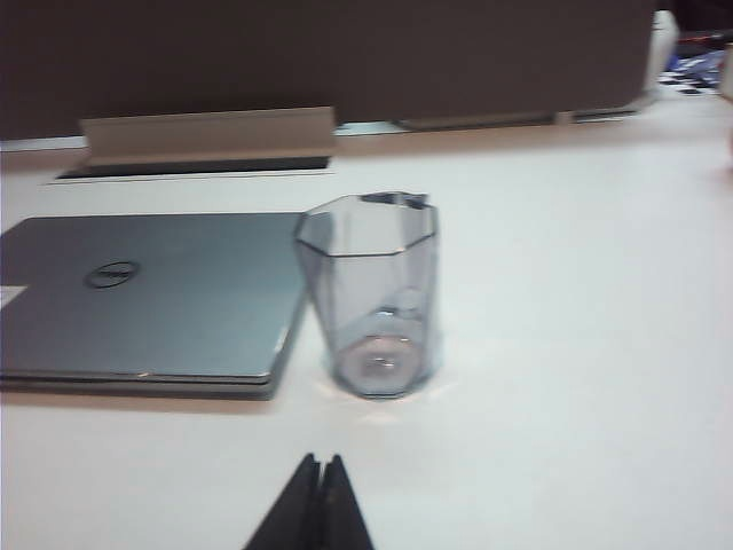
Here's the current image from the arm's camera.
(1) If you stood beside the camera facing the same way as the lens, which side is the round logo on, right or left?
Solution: Left.
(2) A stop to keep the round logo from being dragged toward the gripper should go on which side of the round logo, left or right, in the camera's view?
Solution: Right.
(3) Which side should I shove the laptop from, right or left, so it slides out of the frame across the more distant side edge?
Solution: Left.
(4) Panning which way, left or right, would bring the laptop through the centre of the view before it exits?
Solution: Left.
